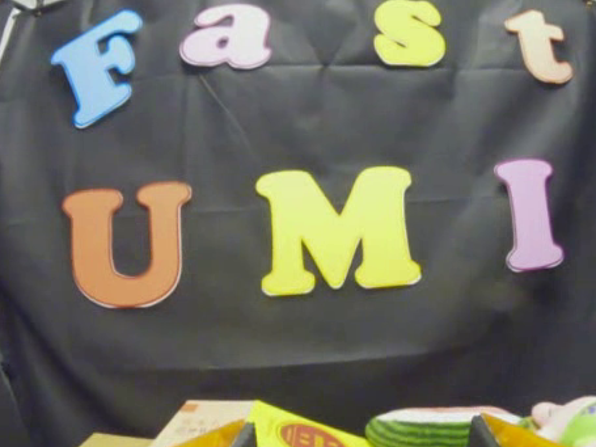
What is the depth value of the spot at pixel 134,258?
It's 941 mm away.

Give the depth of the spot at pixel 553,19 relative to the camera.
It's about 959 mm away.

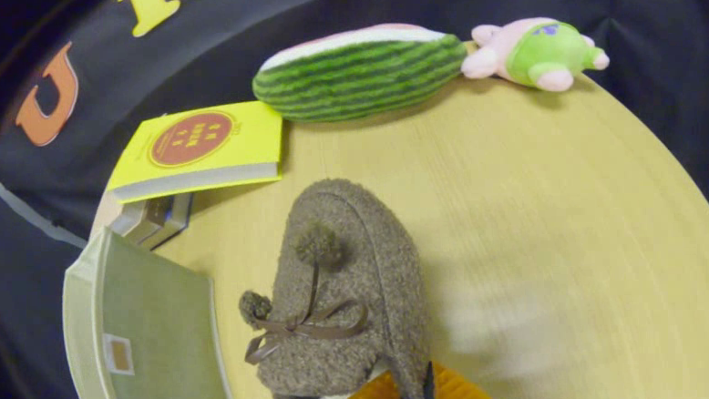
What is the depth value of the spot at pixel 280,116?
It's 436 mm away.

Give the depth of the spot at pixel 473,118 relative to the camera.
It's about 352 mm away.

